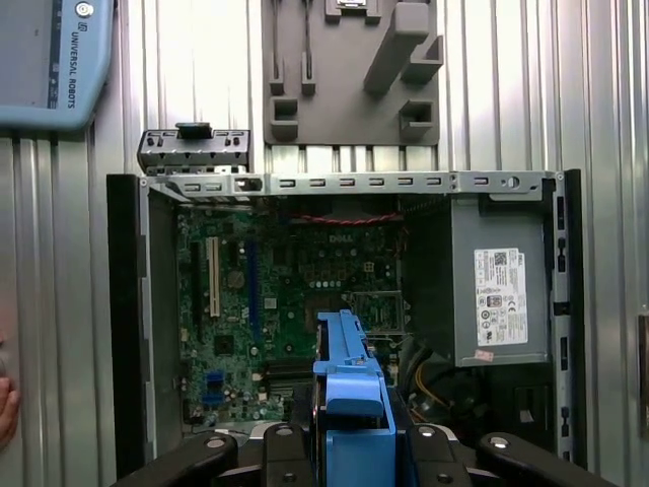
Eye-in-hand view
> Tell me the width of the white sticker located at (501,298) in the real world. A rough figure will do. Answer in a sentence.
Width-wise, the white sticker located at (501,298) comes in at 4 centimetres.
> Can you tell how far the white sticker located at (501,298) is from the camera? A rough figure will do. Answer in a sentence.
The distance from the camera to the white sticker located at (501,298) comes out to 32 centimetres.
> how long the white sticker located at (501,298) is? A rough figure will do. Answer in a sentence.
End to end, the white sticker located at (501,298) spans about 8 centimetres.
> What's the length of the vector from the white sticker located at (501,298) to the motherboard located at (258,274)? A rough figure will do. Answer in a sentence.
The distance from the white sticker located at (501,298) to the motherboard located at (258,274) is 25 centimetres.
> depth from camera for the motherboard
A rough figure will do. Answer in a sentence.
The motherboard is at a depth of 44 centimetres.
